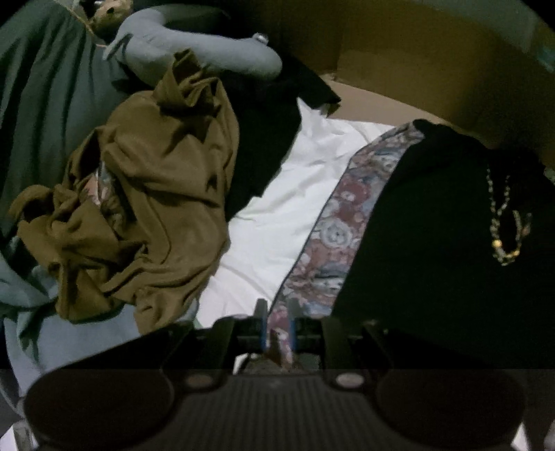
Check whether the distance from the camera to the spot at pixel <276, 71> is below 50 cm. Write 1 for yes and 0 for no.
1

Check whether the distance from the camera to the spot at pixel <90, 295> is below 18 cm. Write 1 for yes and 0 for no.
0

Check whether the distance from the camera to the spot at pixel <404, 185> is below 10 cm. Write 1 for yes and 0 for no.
0

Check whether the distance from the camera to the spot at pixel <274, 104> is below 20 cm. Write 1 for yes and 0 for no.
0

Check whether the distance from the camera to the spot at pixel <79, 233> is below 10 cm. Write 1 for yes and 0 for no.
0

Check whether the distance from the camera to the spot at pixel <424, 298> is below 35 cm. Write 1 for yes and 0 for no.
1

